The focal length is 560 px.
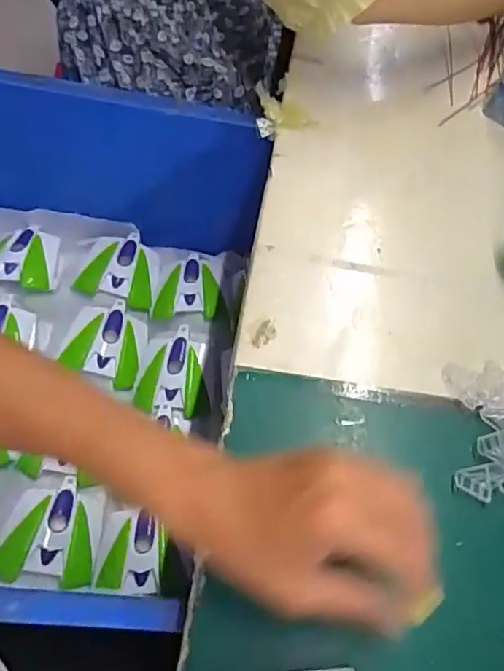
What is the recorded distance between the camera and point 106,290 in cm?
71.6

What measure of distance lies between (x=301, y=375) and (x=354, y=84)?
1.047ft

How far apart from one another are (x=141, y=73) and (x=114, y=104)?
79mm

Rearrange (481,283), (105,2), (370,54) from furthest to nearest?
(105,2), (370,54), (481,283)

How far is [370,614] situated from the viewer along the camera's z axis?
0.268m

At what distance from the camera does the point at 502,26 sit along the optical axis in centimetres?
59.2

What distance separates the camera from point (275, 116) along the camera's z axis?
0.518m

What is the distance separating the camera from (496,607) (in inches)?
12.81

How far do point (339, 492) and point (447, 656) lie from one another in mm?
154

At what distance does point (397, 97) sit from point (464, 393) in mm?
317

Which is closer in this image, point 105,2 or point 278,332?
point 278,332

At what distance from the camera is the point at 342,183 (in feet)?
1.618

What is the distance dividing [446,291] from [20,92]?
1.556 ft

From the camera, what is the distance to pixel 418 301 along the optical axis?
0.440 meters

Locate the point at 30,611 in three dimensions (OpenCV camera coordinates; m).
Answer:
(-0.135, 0.173, 0.364)

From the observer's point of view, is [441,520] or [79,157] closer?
[441,520]

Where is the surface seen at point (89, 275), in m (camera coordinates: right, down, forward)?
(-0.195, -0.073, 0.728)

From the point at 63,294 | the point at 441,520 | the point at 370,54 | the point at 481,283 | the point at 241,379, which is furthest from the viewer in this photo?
the point at 63,294

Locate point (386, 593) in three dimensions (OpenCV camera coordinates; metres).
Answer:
(0.068, 0.129, 0.267)

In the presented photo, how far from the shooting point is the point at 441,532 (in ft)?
1.144

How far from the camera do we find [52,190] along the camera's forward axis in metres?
0.731

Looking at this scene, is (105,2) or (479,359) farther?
(105,2)

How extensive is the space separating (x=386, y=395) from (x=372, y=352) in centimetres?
3.7
